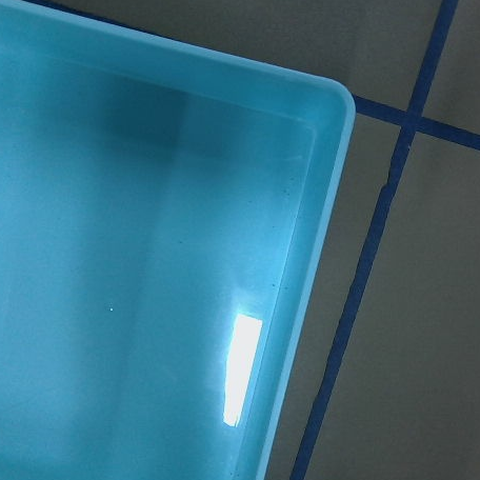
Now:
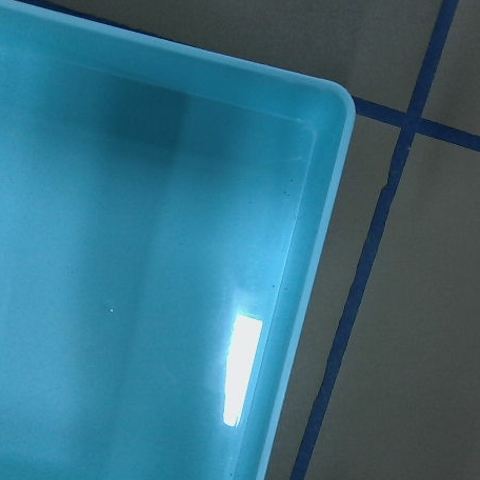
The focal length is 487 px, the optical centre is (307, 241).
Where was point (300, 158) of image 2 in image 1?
[300, 157]
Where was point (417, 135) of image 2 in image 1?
[417, 134]
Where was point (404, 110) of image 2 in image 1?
[404, 108]
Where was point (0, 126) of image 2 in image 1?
[0, 125]
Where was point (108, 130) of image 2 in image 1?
[109, 128]
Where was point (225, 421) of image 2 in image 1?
[226, 420]
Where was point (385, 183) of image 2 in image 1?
[386, 182]
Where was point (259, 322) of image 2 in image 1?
[259, 321]
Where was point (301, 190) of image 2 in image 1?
[301, 188]
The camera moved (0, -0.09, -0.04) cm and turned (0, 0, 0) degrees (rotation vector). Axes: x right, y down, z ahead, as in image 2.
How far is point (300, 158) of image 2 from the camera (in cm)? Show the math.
In image 1: (300, 157)
Lens distortion: small
Without the rotation = (300, 157) rotated by (0, 0, 0) degrees = (300, 157)
Parallax in y = 157 - 158 = -1 px, too small to triangulate
Estimated depth ≈ 32.8 cm
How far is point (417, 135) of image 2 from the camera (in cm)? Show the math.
In image 1: (417, 134)
Lens distortion: small
Without the rotation = (417, 134) rotated by (0, 0, 0) degrees = (417, 134)
Parallax in y = 134 - 135 = -1 px, too small to triangulate
Estimated depth ≈ 33.1 cm
